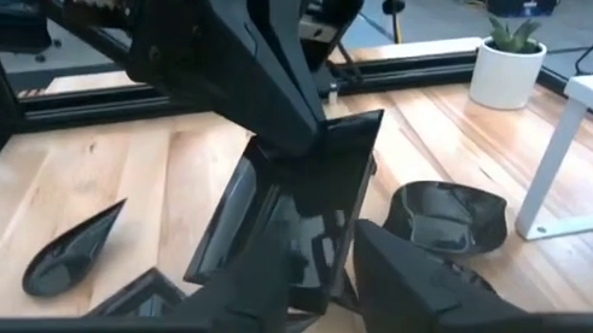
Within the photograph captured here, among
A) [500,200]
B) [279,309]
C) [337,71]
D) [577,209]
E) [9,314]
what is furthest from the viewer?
[337,71]

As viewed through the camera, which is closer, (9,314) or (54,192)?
(9,314)

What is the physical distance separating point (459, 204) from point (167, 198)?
26.4 centimetres

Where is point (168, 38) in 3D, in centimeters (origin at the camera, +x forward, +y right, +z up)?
(15.0, -4.9, 5.0)

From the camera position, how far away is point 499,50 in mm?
500

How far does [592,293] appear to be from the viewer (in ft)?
0.936

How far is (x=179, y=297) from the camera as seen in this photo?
10.63 inches

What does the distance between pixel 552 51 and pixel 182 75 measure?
11.782 ft

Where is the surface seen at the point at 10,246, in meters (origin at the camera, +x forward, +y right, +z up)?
(0.325, -0.245, -0.069)

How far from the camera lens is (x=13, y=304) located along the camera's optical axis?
279 millimetres

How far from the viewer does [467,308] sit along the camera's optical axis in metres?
0.061

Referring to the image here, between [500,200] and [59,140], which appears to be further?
[59,140]

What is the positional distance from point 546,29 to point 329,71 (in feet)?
12.203

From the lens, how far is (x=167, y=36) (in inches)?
5.90

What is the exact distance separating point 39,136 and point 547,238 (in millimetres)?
553

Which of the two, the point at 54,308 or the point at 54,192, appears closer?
the point at 54,308

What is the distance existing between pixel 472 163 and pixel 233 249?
1.138 ft

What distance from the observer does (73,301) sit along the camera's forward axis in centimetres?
28.1

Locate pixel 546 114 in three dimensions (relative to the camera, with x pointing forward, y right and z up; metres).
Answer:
(0.502, 0.318, 0.067)

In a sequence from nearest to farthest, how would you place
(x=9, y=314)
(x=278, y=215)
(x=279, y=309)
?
(x=279, y=309), (x=278, y=215), (x=9, y=314)

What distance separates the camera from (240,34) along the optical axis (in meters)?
0.136

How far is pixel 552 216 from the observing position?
1.153 ft
